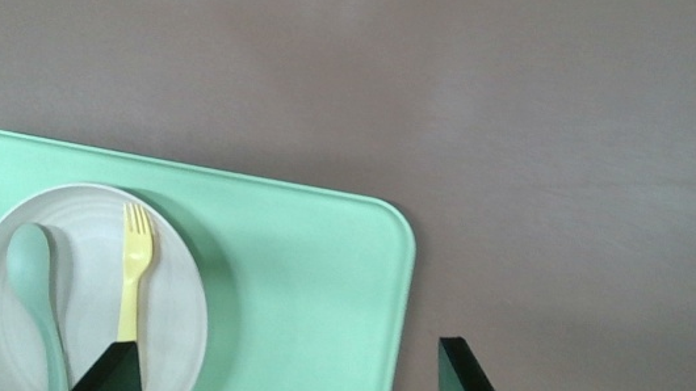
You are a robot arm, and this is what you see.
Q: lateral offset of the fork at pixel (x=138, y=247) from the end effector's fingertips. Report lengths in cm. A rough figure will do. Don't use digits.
Thirteen centimetres to the left
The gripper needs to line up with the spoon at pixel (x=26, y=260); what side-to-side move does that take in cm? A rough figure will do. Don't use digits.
Twenty-one centimetres to the left
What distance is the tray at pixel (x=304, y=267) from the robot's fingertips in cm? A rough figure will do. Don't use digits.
Twenty centimetres
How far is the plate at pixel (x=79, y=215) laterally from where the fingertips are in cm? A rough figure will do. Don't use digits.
Eighteen centimetres to the left
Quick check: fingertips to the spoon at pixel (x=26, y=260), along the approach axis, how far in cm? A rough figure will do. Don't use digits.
Twenty-one centimetres
